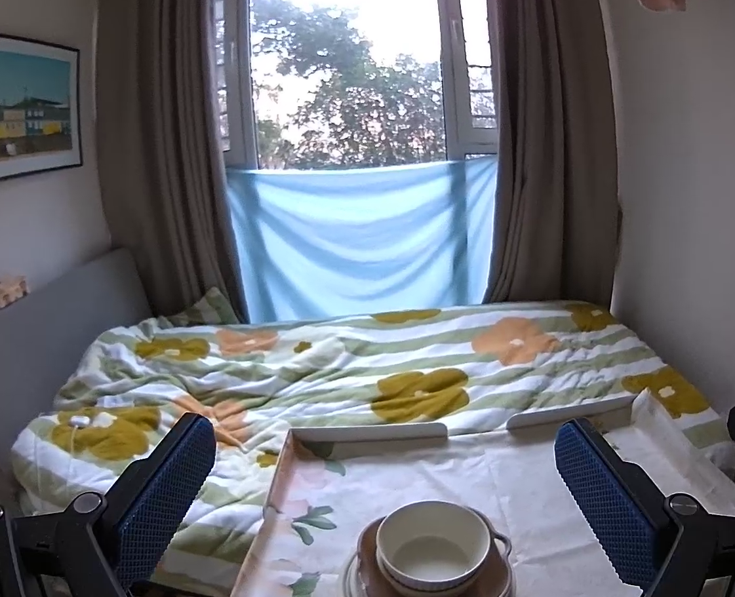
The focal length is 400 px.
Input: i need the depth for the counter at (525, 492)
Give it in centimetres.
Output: About 56.0 centimetres.
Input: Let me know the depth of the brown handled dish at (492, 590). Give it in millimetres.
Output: 328 millimetres from the camera.
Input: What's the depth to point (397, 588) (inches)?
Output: Approximately 13.0 inches.
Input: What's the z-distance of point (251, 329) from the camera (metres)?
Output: About 1.678 metres from the camera.
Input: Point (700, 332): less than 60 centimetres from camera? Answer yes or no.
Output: no
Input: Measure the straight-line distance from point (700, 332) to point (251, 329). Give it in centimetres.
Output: Looks like 173.7 centimetres.
